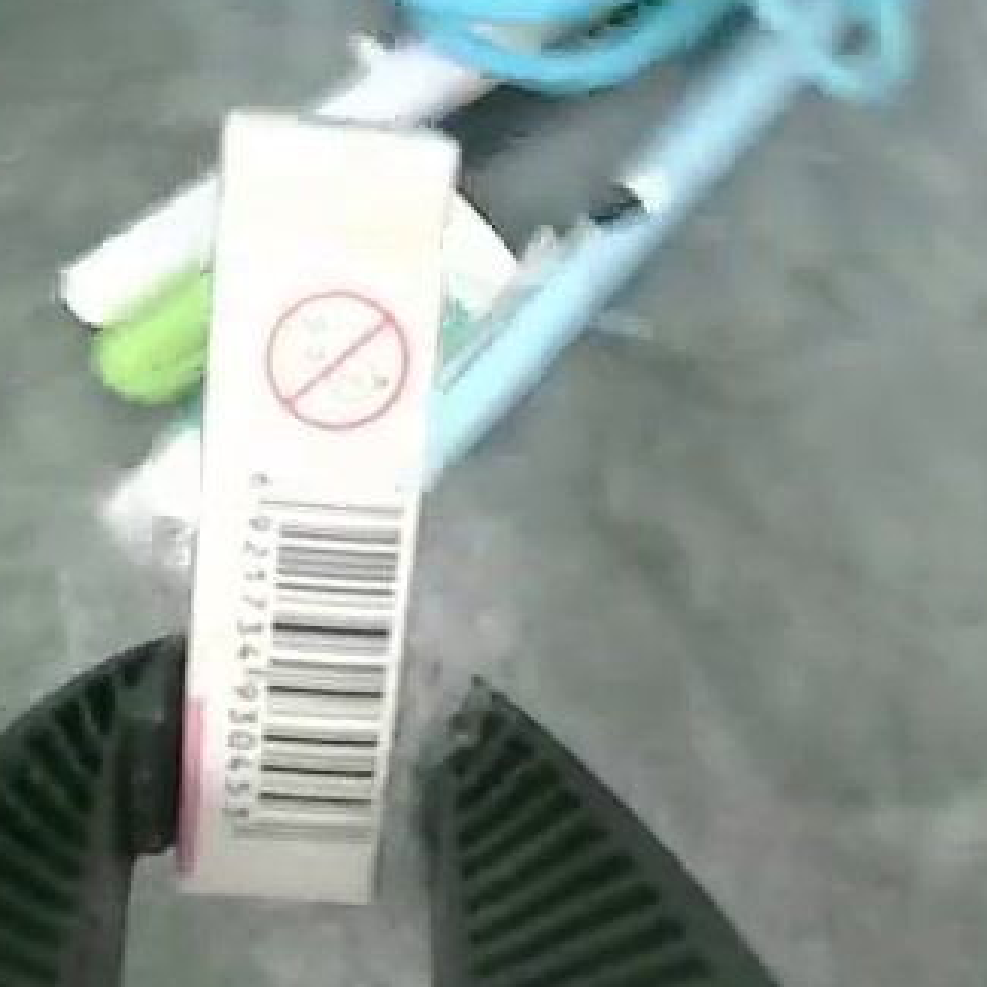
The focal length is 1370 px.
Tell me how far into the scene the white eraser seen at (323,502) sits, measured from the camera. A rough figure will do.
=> About 0.11 m.
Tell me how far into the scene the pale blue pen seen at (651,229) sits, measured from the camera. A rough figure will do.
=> About 0.24 m.
